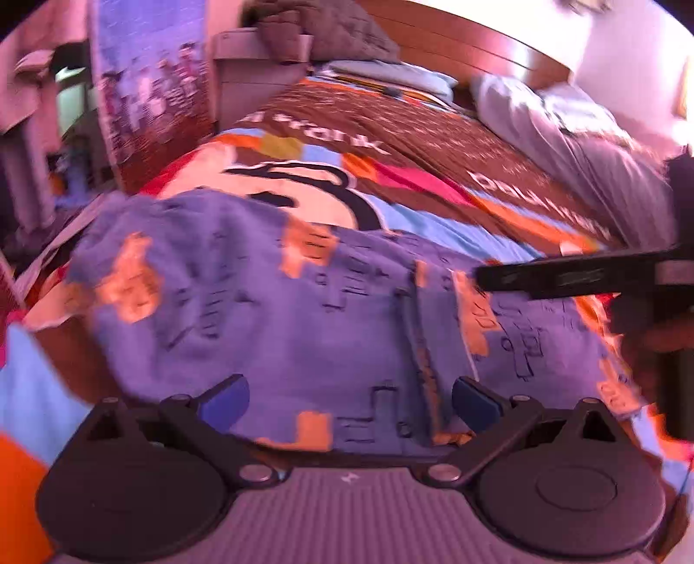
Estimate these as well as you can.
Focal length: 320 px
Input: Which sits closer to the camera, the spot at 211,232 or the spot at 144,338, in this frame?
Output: the spot at 144,338
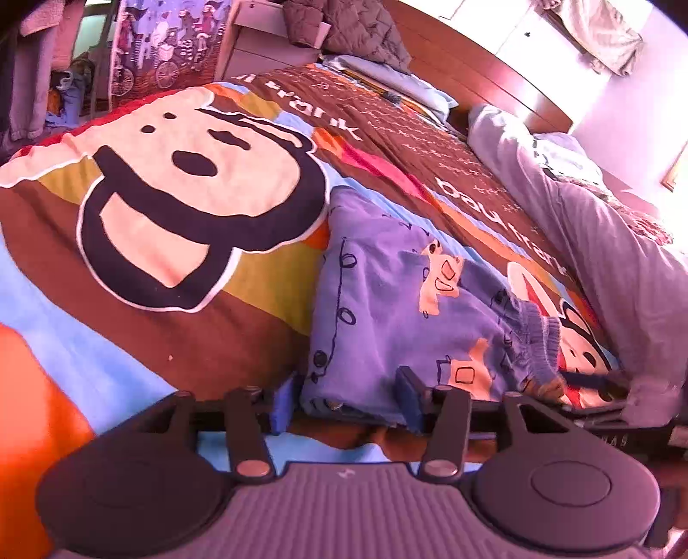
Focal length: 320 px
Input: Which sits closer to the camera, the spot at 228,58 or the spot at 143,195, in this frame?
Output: the spot at 143,195
